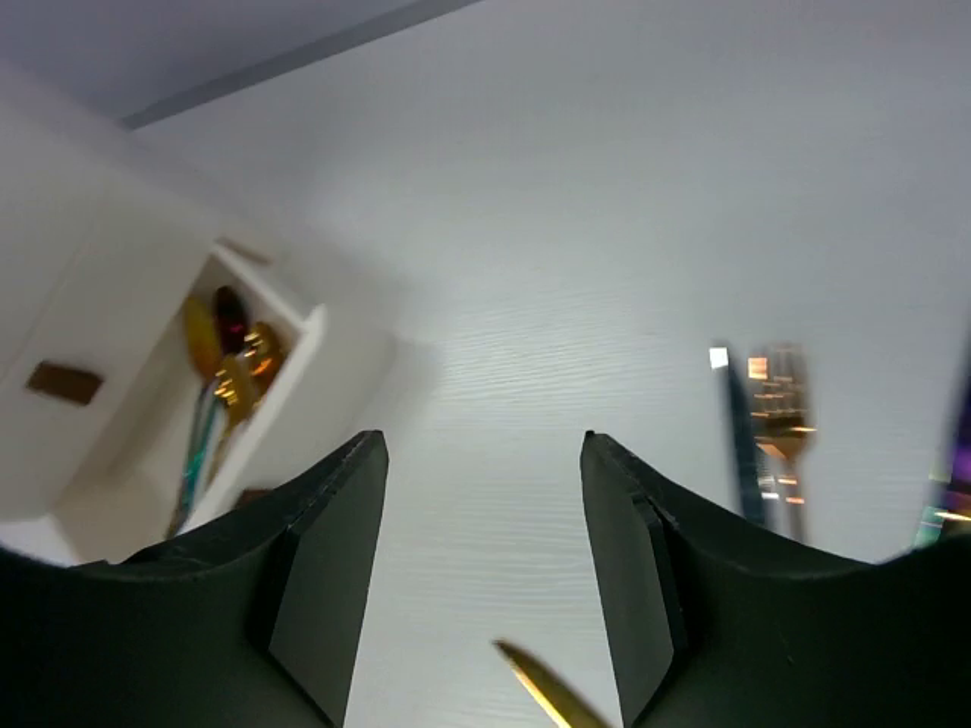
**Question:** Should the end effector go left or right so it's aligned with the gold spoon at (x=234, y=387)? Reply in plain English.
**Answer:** Left, no doubt.

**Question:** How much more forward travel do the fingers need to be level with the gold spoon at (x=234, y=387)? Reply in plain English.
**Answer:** Around 19.9 cm to go.

